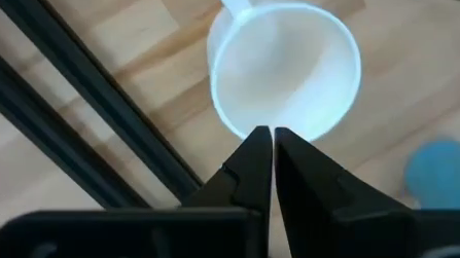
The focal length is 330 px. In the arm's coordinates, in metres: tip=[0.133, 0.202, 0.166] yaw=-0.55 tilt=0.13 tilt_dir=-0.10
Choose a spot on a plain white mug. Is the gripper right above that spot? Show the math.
Plain white mug: pixel (284, 58)
Where the gripper would land: (232, 48)
Gap right in the image ≈ 0.041 m
Gap up in the image ≈ -0.008 m
Image right, in the arm's axes = (cos(yaw), sin(yaw)) = (cos(-0.55), sin(-0.55)) = (0.853, -0.523)
Image up, in the arm's axes = (-sin(yaw), cos(yaw)) = (0.523, 0.853)
Move = gap right × image right + gap up × image up = 0.041 × (0.853, -0.523) + (-0.008) × (0.523, 0.853) = (0.031, -0.028) m
Goal = tip + move = (0.133, 0.202) + (0.031, -0.028) = (0.164, 0.174) m
Length of the move = √(0.031² + (-0.028)²) = 0.042 m
Lined up (within 0.02 m)? 0.042 ≥ 0.02, so no
